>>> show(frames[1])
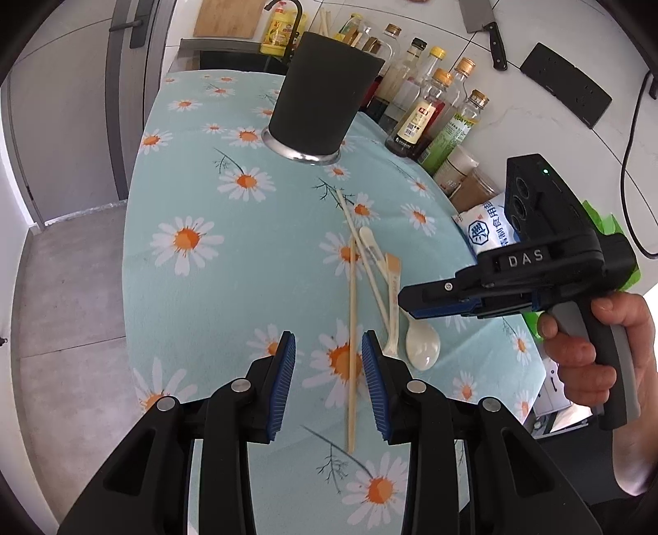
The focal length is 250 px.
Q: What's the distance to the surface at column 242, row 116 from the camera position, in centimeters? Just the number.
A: 32.5
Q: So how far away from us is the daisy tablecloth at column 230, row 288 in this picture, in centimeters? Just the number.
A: 17.8
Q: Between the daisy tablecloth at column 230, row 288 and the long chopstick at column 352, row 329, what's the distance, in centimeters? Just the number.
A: 9.8
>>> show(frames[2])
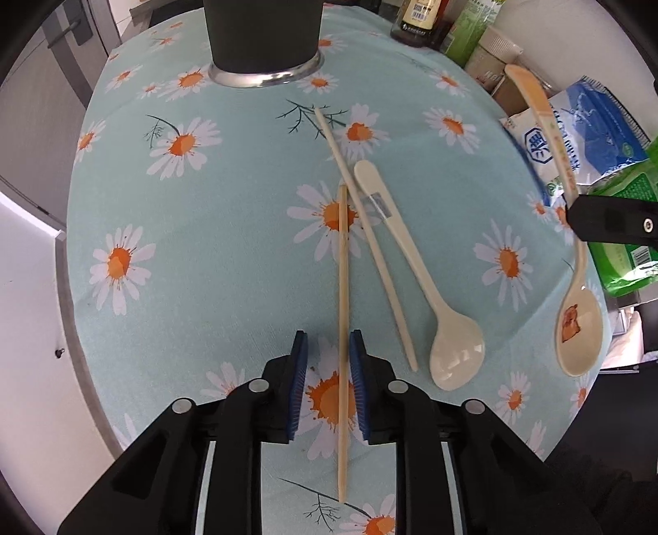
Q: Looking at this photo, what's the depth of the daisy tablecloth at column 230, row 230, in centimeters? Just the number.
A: 13.9
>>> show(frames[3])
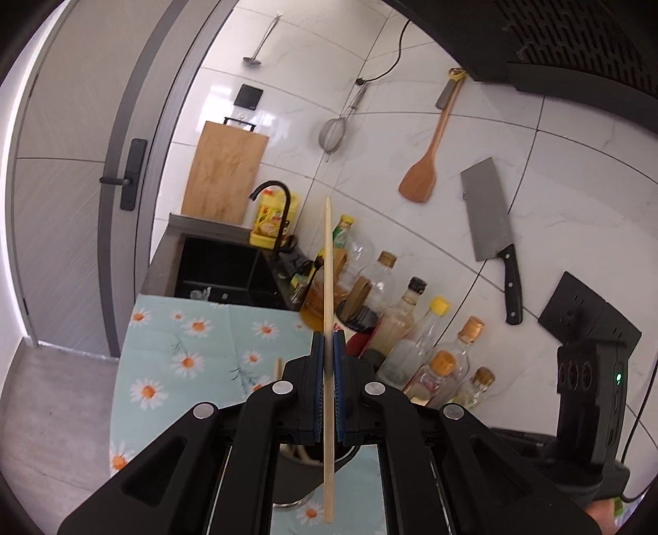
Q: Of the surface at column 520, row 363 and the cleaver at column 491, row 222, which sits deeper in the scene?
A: cleaver at column 491, row 222
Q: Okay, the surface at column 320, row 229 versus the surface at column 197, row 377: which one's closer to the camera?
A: surface at column 197, row 377
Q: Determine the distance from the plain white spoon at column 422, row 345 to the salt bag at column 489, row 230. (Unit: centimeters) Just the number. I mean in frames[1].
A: 25.0
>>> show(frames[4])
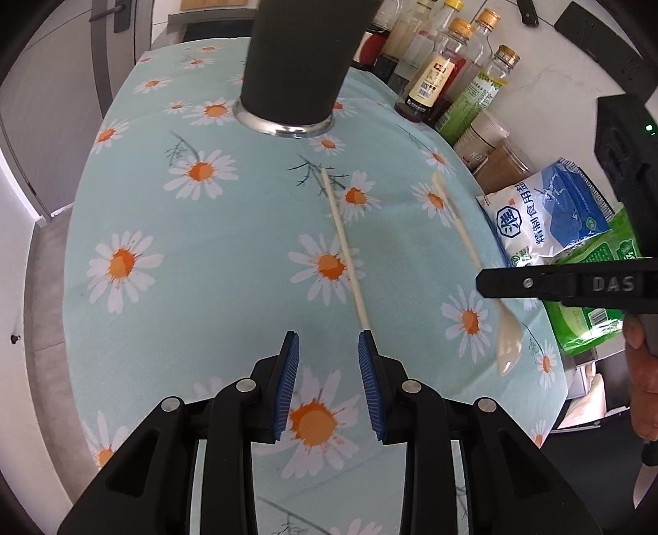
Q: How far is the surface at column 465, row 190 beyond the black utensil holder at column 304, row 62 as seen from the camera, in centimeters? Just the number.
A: 12.7
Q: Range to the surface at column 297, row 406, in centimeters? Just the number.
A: 13.1
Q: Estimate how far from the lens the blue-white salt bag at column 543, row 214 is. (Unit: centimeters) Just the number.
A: 22.9
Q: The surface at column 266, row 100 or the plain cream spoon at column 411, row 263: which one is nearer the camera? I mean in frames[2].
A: plain cream spoon at column 411, row 263
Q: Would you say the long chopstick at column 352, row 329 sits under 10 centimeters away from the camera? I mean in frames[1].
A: nope
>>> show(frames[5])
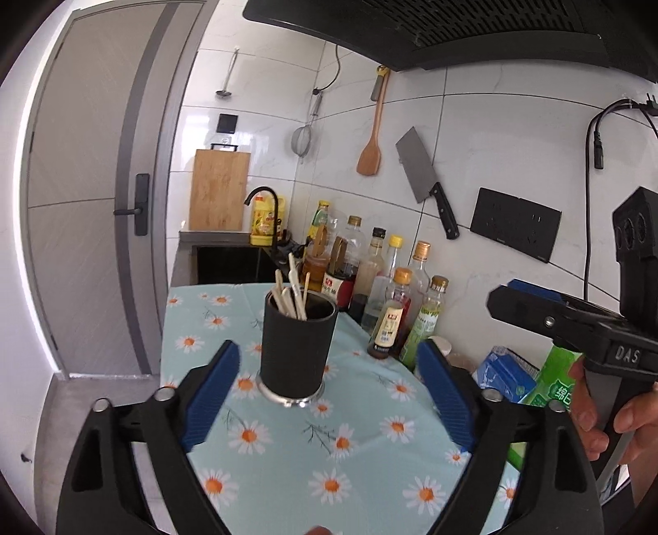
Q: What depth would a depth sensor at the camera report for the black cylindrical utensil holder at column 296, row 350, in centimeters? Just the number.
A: 33.3
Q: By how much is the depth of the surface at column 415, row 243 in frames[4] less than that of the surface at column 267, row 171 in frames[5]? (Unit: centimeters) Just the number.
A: 87.6
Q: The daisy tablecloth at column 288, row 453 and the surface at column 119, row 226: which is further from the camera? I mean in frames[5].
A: surface at column 119, row 226
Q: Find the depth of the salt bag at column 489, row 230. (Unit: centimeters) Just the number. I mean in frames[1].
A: 33.2
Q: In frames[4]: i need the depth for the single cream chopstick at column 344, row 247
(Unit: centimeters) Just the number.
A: 18.4
